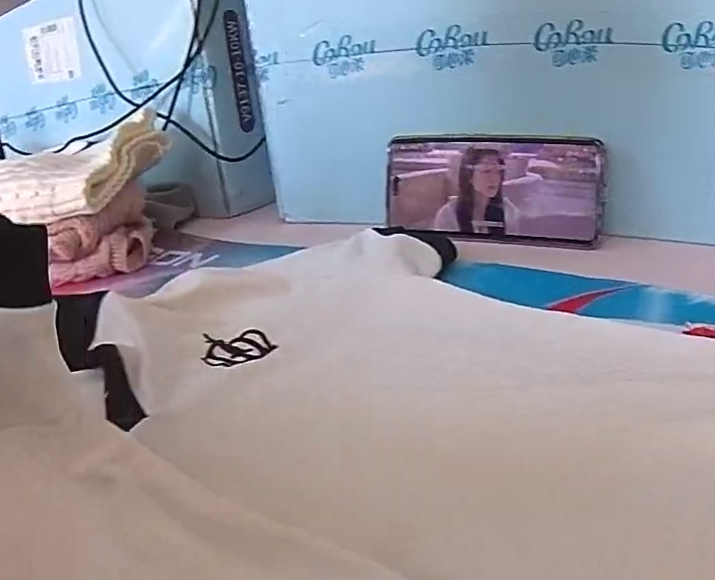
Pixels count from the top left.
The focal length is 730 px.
Operator: How far apart are the spot at (370,531) and the spot at (444,185) in real space, point to point? No need to be exact. Reply in plain English.
Robot: Going straight from the spot at (370,531) to the spot at (444,185) covers 36 centimeters.
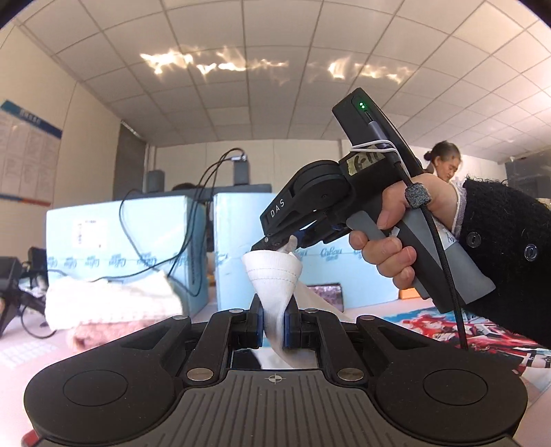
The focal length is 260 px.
Operator: How far apart are the spot at (458,274) and the spot at (397,102) in real space, point to point? No need to be exact. Reply in plain English.
Robot: Going straight from the spot at (458,274) to the spot at (397,102) covers 362 centimeters.
